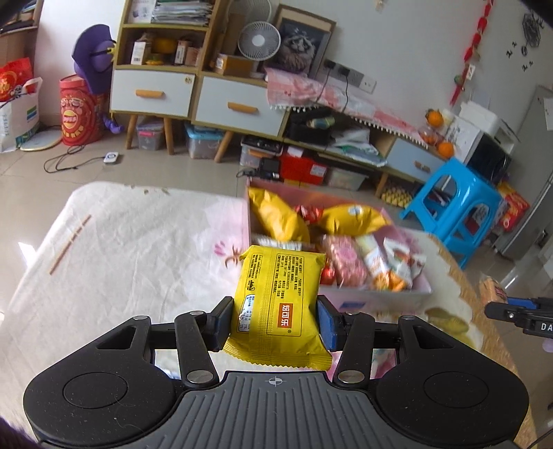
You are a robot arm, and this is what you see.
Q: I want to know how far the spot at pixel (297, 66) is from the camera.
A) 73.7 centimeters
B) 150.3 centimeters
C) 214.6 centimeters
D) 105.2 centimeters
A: D
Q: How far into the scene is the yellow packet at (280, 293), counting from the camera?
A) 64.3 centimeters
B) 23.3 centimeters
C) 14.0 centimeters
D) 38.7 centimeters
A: C
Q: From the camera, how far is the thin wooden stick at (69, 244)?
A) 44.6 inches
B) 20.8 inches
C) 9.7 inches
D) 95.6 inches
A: C
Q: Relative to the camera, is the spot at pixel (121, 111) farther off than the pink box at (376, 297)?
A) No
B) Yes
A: B
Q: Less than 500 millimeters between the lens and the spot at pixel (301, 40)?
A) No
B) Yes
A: A
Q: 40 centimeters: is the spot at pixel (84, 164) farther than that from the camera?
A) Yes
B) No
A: A
